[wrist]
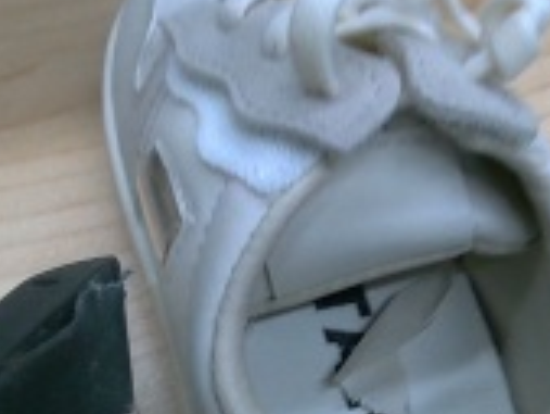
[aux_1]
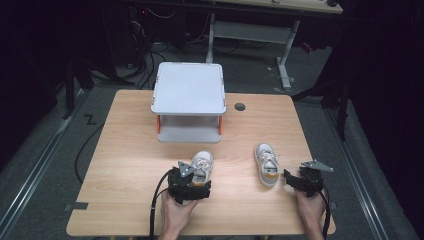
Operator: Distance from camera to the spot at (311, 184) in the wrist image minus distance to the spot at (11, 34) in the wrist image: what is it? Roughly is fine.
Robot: -95 mm
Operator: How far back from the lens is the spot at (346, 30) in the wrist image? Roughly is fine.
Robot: 102 mm
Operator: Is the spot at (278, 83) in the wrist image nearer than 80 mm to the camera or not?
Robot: no
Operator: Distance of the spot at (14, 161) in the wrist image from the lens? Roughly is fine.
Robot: 170 mm
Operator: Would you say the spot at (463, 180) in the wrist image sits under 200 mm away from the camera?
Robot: yes
